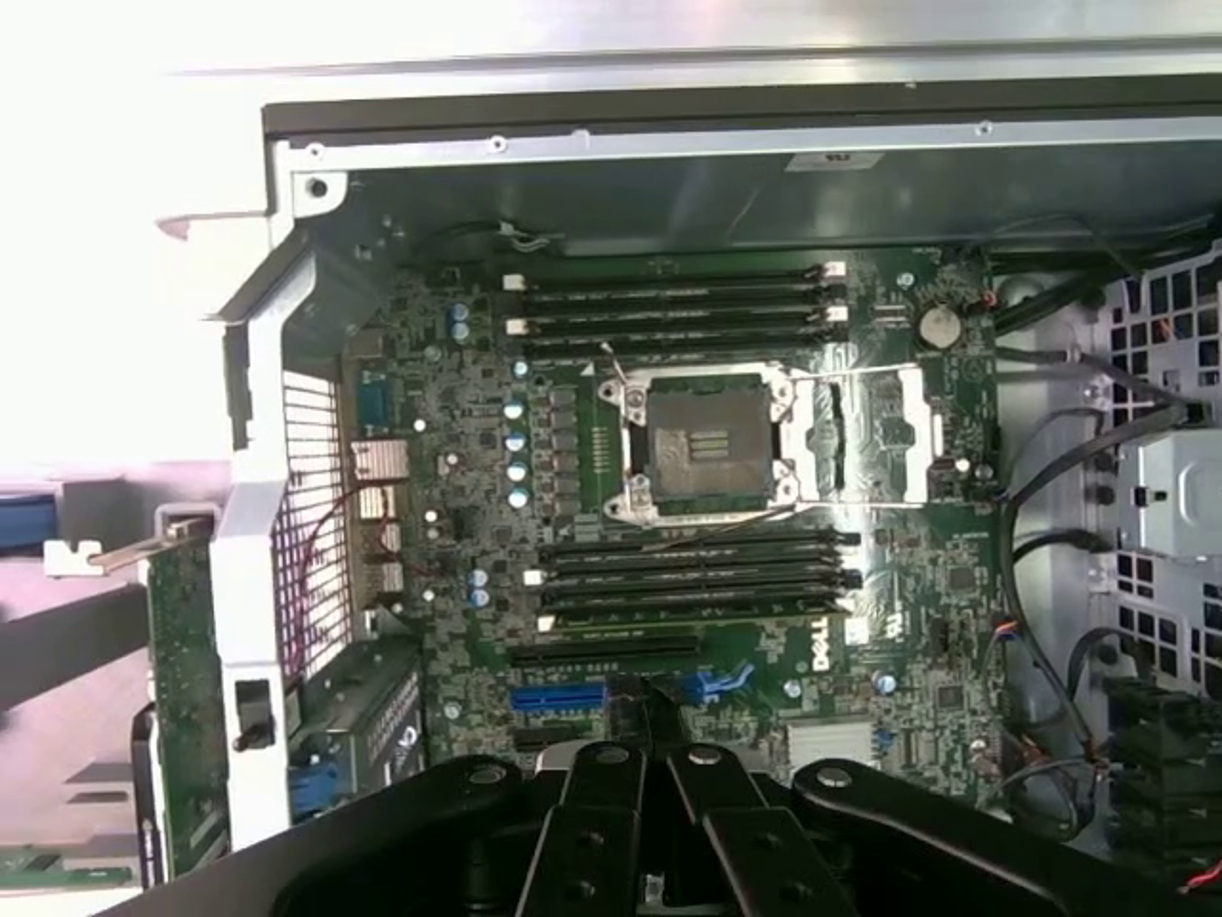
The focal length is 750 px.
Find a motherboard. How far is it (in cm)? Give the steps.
Position in the image: (697, 472)
Edges: (364, 533), (994, 523)
Size in the image = √((994 - 364)² + (533 - 523)²) = 630 px
Actual size ≈ 30.0 cm
Distance = focal length × actual size / size in the image = 750 × 30.0 / 630 = 35.7 cm
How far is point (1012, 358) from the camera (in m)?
0.376
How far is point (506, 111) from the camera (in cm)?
20.5
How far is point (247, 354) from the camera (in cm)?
22.0
